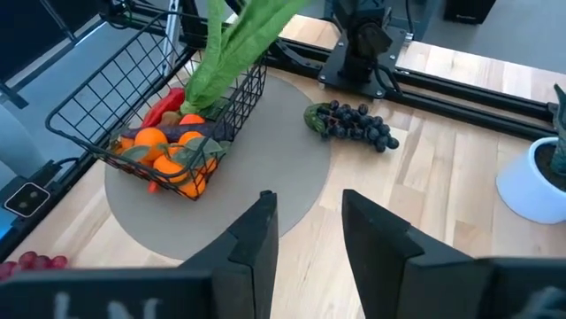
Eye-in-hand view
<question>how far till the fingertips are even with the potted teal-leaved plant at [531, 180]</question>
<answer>238 millimetres</answer>
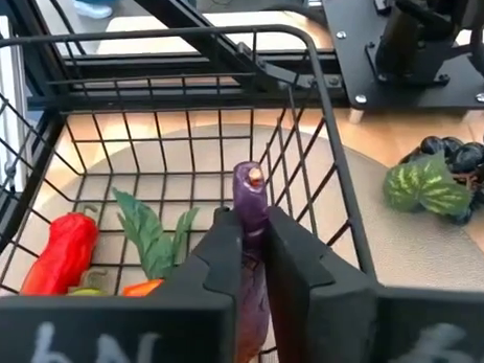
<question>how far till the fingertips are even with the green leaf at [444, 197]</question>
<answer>118 millimetres</answer>
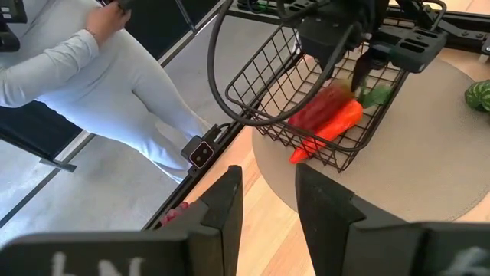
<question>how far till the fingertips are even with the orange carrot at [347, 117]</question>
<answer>292 millimetres</answer>
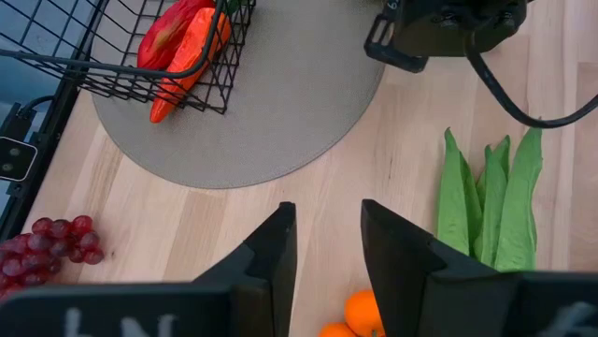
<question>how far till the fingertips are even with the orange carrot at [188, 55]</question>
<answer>259 millimetres</answer>
